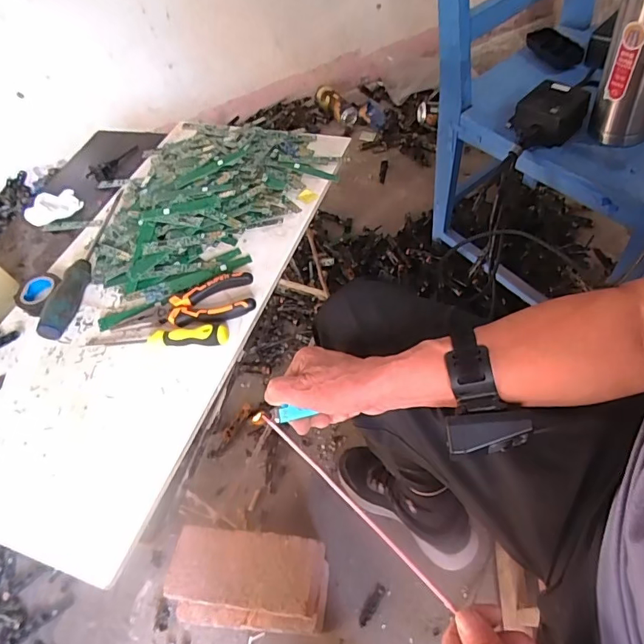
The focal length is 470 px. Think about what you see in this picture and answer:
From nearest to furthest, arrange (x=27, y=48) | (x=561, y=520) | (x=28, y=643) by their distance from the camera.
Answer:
(x=561, y=520), (x=28, y=643), (x=27, y=48)

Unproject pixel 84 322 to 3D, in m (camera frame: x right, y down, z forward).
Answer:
(-0.263, 0.001, 0.553)

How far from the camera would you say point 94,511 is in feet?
1.40

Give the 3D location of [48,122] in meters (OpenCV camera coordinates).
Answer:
(-0.668, -0.495, 1.225)

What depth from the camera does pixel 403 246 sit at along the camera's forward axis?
3.182 feet

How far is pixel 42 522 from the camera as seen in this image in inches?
16.74

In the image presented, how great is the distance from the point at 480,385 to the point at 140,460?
314 mm

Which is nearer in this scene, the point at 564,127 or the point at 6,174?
the point at 564,127

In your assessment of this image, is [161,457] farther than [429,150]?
No

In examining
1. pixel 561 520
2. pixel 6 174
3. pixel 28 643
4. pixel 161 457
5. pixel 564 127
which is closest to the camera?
pixel 561 520

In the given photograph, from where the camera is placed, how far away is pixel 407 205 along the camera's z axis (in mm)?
1146

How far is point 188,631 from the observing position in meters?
0.75

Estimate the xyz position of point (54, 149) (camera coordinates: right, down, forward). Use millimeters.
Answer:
(-680, -445, 1272)

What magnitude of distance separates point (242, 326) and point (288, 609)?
0.42 metres

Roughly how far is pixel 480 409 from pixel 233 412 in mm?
658

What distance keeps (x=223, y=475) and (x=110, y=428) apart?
1.481ft

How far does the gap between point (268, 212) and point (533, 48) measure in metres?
0.49

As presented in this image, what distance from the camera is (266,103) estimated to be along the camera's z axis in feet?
4.32

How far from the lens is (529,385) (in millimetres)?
361

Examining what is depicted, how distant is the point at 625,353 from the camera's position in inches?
12.83

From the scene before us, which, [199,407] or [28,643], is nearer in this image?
[199,407]

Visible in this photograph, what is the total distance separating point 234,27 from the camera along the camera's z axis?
3.764 feet

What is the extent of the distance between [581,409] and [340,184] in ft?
3.04
